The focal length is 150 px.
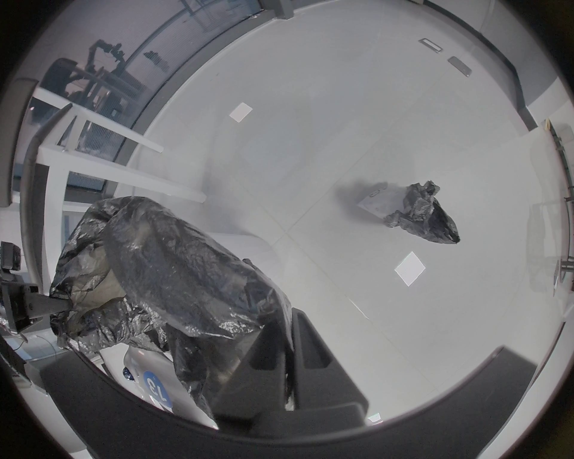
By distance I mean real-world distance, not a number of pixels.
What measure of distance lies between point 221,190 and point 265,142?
174 mm

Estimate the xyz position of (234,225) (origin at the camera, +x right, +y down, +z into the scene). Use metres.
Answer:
(-0.134, -0.012, 0.391)

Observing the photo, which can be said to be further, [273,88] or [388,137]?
[273,88]

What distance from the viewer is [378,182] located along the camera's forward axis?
29.9cm

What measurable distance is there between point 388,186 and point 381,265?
0.570ft

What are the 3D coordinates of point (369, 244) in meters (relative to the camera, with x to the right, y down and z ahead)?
(0.182, 0.032, 0.308)

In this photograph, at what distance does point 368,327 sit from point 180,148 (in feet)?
2.665

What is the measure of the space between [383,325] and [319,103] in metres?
0.581

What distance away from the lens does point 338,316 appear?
0.324 meters

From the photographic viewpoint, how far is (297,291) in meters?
0.353

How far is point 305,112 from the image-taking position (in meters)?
0.342

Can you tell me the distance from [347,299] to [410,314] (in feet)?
0.549

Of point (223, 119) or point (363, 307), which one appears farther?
point (223, 119)

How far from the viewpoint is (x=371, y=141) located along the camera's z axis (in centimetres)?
30.0

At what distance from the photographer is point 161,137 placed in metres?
0.500

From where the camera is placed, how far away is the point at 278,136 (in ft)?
1.180

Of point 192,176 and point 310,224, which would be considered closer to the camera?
point 310,224

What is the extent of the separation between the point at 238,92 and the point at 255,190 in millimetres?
378

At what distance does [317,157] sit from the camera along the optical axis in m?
0.334

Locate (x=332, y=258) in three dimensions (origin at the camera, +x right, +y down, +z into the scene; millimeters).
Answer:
(104, 63, 333)

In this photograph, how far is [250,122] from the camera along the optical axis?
1.258ft
